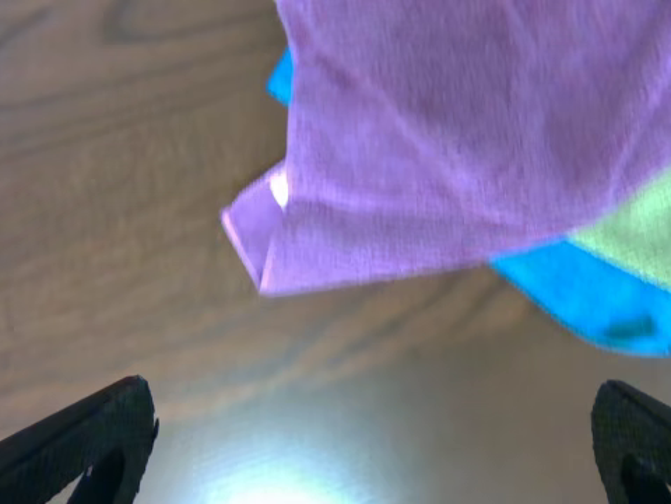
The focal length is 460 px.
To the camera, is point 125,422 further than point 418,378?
No

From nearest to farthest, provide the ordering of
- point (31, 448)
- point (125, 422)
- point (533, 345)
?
point (31, 448) → point (125, 422) → point (533, 345)

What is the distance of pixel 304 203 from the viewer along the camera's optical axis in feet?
0.89

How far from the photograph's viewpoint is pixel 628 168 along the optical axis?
0.24 metres

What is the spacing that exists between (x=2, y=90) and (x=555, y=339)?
391 mm

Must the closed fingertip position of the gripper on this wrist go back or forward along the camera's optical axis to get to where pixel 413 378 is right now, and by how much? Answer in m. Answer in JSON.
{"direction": "forward", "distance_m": 0.178}

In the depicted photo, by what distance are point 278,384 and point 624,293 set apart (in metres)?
0.21

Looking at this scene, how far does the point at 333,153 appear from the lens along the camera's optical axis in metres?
0.27

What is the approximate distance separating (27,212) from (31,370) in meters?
0.10

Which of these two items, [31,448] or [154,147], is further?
[154,147]

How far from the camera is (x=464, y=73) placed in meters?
0.25

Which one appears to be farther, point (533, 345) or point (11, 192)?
point (11, 192)

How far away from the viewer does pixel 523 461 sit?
26.2 centimetres

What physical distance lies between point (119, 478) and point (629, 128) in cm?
27.4

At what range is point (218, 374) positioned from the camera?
0.29 metres

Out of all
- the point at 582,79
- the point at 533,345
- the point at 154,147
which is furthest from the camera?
the point at 154,147

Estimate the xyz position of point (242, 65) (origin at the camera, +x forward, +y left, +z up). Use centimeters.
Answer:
(29.6, 5.9, 12.1)

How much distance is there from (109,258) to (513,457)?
278mm

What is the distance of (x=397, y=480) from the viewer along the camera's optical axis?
0.886 ft

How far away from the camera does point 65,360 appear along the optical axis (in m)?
0.30

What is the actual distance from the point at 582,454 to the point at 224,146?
0.948 feet

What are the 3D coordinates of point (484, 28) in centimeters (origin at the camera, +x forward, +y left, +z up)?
(24.5, -8.3, 12.4)

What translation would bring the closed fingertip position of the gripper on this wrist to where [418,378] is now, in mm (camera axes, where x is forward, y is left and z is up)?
(177, -44, -42)

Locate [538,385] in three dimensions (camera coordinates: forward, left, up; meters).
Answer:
(0.263, -0.122, -0.080)

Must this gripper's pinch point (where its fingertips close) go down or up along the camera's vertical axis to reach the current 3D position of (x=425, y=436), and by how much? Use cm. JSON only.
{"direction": "down", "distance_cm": 7.6}

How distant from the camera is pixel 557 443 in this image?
0.26 meters

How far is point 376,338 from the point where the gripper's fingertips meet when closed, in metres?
0.18
